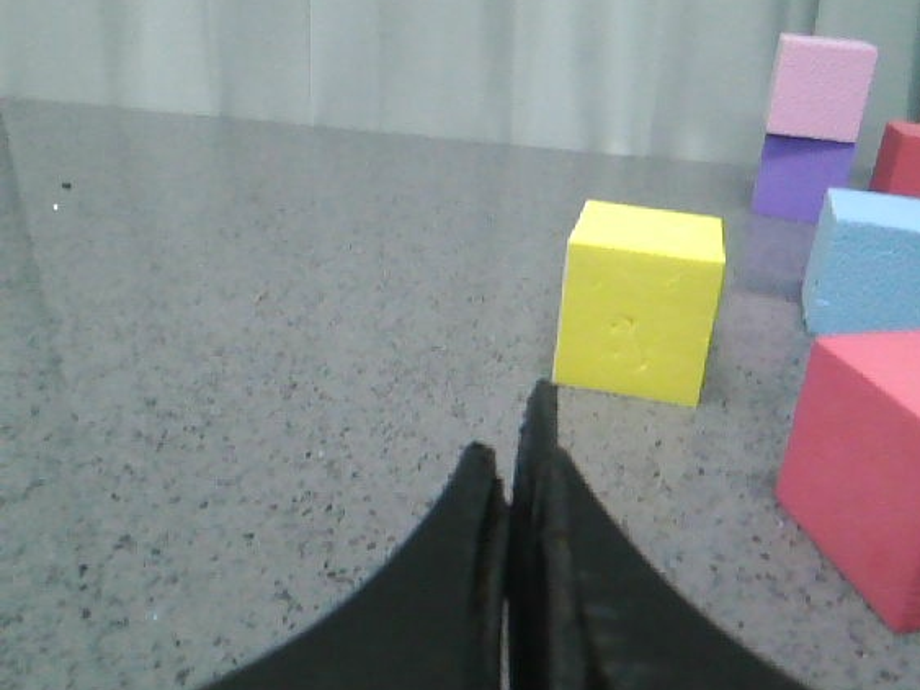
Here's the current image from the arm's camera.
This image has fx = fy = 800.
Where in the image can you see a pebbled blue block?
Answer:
883,260
